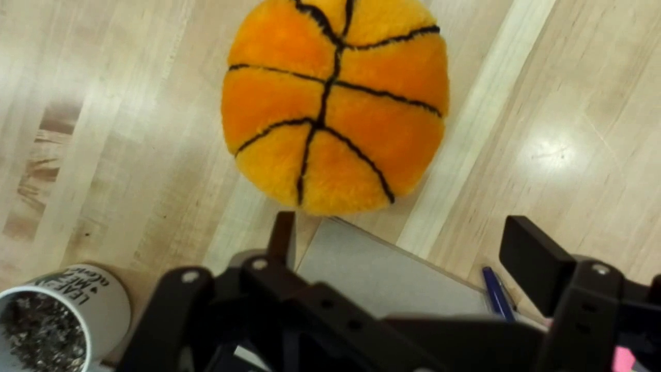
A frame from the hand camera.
the depth at the white cup @ (100, 297)? Give it in millimeters.
273 mm.
What's the depth of pixel (459, 279) in this frame? Give it in millimeters.
288 mm.
Please compute the straight-line distance between the white cup @ (100, 297) and the blue pen @ (497, 294). Give it in millimeters.
287 mm.
